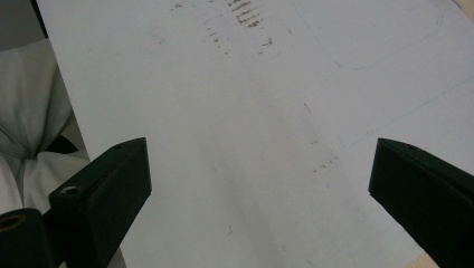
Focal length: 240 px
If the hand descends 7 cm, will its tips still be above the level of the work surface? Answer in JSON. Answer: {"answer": true}
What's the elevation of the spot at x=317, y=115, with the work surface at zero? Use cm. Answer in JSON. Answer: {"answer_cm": 0.0}
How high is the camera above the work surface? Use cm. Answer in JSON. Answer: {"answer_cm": 25.2}
